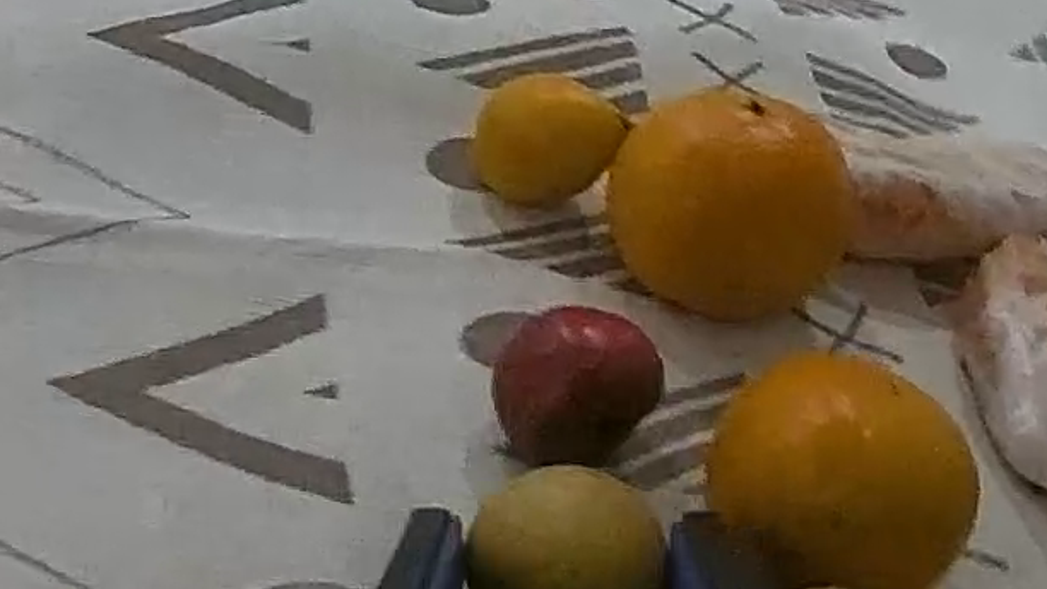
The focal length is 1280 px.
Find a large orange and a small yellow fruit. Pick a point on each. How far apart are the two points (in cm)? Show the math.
Large orange: at (734, 190), depth ~ 21.1 cm
Small yellow fruit: at (544, 137), depth ~ 22.9 cm
Difference in the image plane ~ 3.4 cm
Depth difference = 22.9 - 21.1 = 1.8 cm
Distance = sqrt(difference in the image plane**2 + depth difference**2) = sqrt(3.4**2 + 1.8**2) = 3.8 cm
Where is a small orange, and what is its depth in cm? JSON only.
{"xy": [839, 461], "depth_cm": 16.6}
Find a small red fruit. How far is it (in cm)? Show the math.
Pixel: (572, 377)
Opposite edges: (491, 384), (664, 384)
Apparent size = 664 - 491 = 173 px
Real size ~ 2.5 cm
Depth = focal length * real size / apparent size = 1280 * 2.5 / 173 = 18.5 cm
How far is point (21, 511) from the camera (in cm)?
15.7
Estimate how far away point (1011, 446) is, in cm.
21.0
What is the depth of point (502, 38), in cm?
26.6
